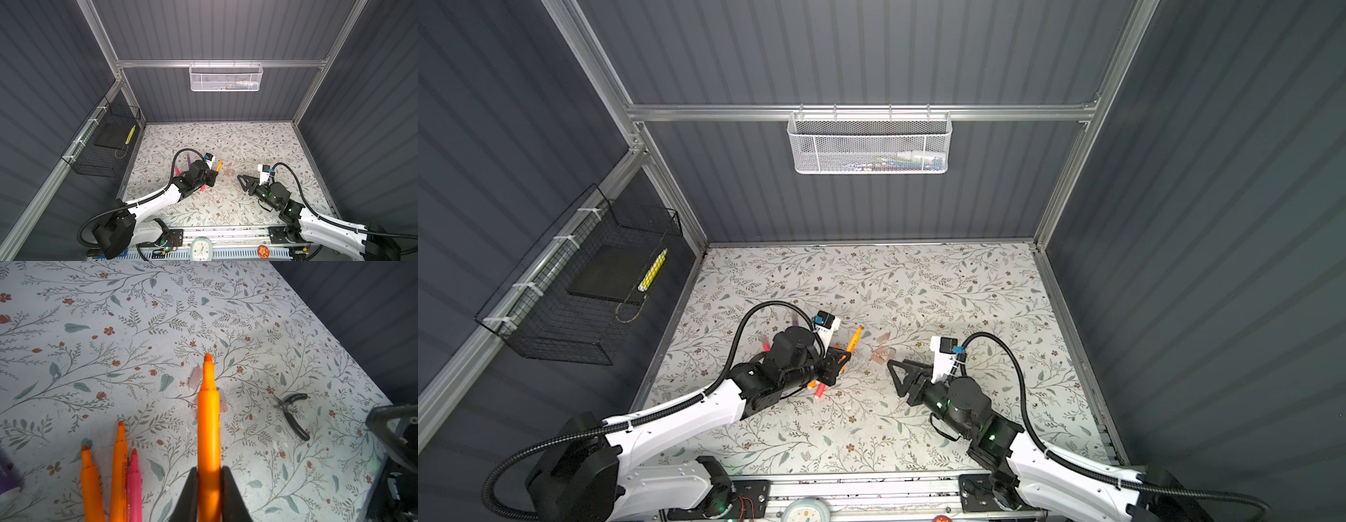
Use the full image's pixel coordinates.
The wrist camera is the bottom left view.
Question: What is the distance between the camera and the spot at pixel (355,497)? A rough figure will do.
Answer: 26 cm

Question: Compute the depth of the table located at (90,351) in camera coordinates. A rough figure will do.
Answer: 22 cm

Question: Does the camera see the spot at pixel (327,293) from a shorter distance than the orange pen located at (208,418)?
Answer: No

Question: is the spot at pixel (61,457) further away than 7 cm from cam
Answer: Yes

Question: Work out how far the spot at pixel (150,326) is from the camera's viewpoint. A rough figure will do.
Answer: 27 cm

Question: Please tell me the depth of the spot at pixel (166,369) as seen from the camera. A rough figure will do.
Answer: 25 cm

